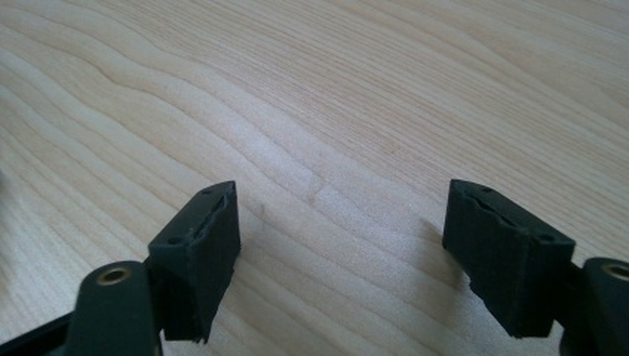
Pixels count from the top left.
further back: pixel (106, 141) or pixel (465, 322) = Pixel (106, 141).
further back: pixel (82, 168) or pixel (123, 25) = Pixel (123, 25).
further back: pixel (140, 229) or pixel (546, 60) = Pixel (546, 60).
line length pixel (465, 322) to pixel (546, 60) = 13.2cm.
